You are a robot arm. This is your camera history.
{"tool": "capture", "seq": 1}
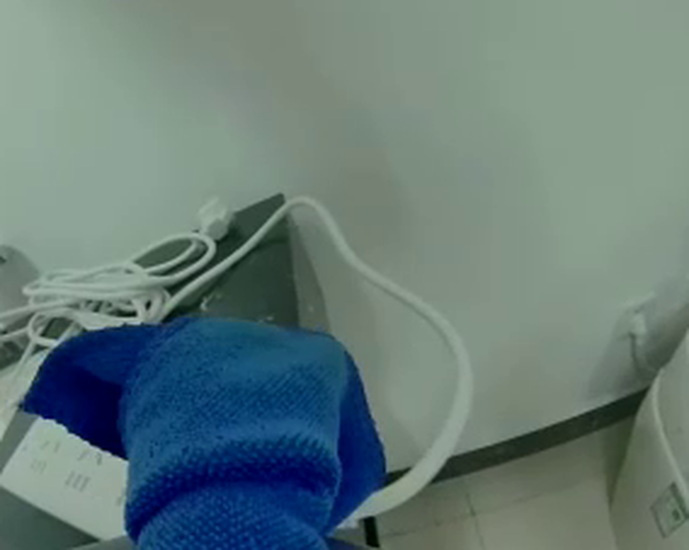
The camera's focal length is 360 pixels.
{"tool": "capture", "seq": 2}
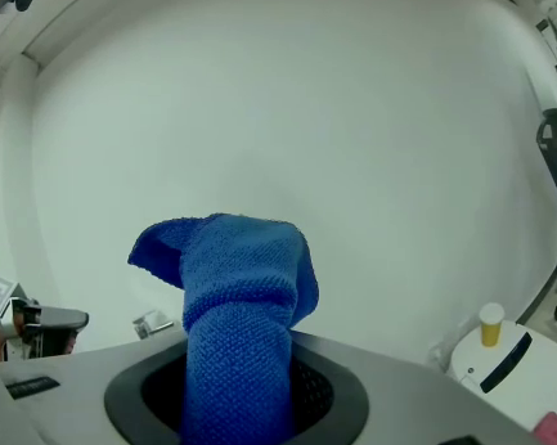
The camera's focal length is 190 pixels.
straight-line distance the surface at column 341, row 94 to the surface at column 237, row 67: 46.0 cm
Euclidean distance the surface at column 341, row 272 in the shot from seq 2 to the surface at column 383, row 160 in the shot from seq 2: 48.1 cm
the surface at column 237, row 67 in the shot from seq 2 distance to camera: 71.2 cm
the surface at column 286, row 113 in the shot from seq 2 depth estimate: 72.5 cm
